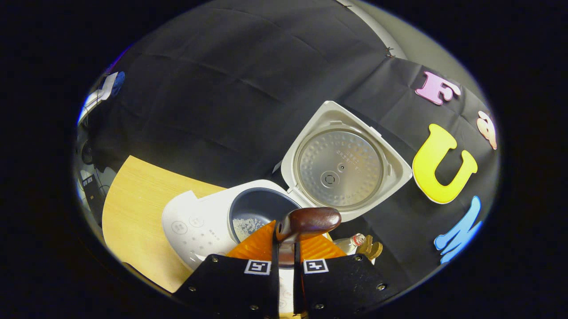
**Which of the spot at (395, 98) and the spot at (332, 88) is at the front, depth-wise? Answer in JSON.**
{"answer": "spot at (395, 98)"}

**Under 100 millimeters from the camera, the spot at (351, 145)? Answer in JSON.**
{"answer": false}

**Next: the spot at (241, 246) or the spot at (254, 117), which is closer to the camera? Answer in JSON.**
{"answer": "spot at (241, 246)"}

